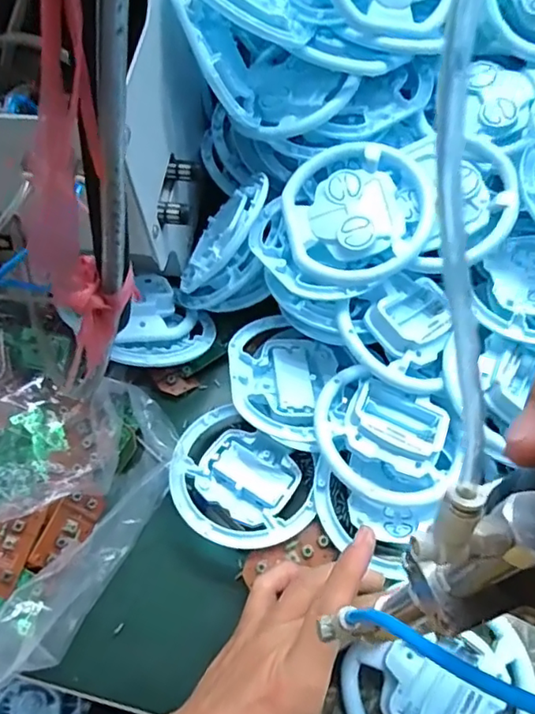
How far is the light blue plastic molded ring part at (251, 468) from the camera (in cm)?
37.6
